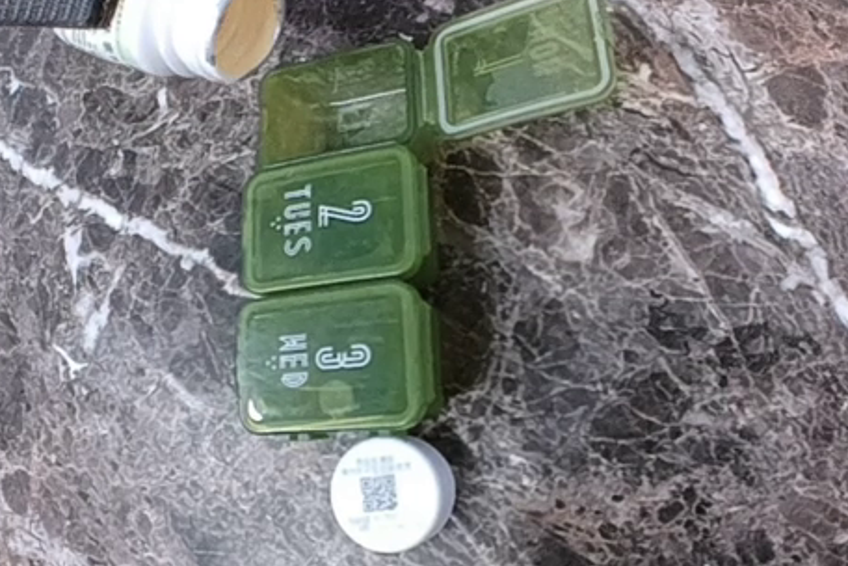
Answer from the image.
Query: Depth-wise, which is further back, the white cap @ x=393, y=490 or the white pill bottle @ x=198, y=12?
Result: Looks like the white cap.
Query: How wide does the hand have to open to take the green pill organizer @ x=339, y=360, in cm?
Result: My estimate is 3 cm.
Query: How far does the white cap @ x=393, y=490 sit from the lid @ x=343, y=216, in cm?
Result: 6 cm
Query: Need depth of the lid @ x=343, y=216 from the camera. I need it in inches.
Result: Its depth is about 5 in.
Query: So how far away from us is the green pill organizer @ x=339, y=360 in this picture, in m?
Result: About 0.12 m from the camera.
